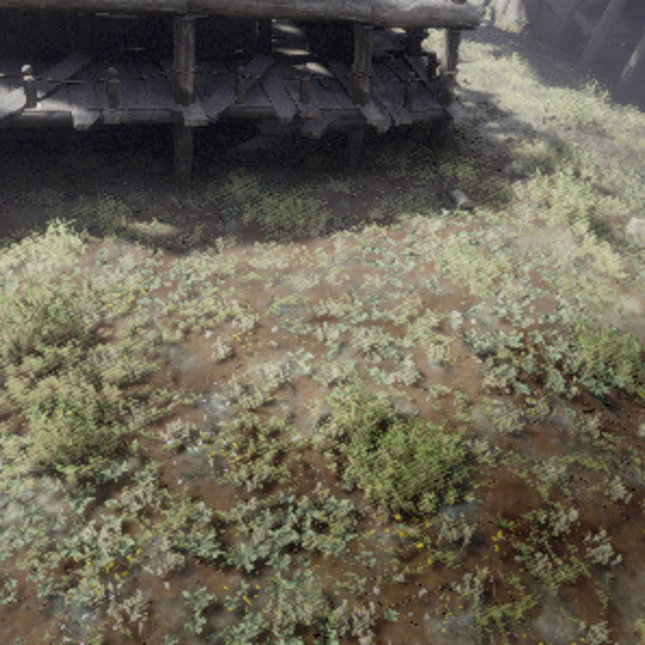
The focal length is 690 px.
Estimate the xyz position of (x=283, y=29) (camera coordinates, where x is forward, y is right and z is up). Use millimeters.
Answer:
(19225, -1014, 8057)

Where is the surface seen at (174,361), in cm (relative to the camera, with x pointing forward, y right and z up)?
(1129, -232, -63)

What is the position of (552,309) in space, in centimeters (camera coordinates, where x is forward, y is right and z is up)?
(1252, 427, 24)

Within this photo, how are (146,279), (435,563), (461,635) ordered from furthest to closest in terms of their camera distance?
(146,279) > (435,563) > (461,635)

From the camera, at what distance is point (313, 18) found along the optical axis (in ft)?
49.6

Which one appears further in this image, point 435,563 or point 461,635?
point 435,563

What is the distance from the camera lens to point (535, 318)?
12.1m

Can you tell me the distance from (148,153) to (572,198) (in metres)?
10.2

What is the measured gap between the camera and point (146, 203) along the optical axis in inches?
603

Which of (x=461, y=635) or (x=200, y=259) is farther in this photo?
(x=200, y=259)

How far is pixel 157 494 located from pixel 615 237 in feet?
37.4

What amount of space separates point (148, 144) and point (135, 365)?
27.7 ft

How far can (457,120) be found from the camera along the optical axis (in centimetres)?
1717

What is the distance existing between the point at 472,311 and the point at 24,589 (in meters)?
8.09

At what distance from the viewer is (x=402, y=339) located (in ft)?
39.2

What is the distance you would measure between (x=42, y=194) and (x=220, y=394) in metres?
7.43

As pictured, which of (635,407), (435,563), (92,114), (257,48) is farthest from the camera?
(257,48)

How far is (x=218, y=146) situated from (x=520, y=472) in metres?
12.1

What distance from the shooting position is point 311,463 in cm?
966

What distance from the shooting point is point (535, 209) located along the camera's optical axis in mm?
15609

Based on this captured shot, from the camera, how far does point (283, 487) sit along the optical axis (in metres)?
9.31

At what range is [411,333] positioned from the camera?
1200 centimetres

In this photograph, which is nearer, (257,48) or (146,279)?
(146,279)
